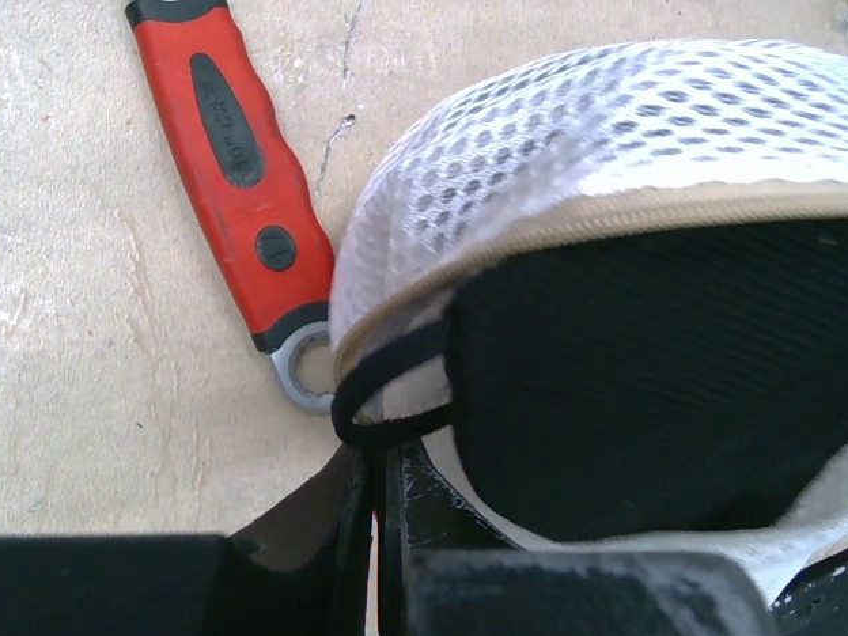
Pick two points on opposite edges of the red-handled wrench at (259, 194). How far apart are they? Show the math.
Actual size: about 3.5 cm
Edge pixels: (198, 220), (303, 176)
Size in the image = sqrt((303 - 198)^2 + (220 - 176)^2) = 114 px
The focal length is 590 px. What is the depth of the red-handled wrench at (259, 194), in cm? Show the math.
Distance = focal length * actual size / size in the image = 590 * 3.5 / 114 = 18.1 cm
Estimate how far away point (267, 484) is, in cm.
19.8
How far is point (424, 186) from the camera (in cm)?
11.3
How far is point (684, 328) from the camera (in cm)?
9.3
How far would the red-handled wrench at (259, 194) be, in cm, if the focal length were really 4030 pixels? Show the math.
Distance = focal length * actual size / size in the image = 4030 * 3.5 / 114 = 123.7 cm
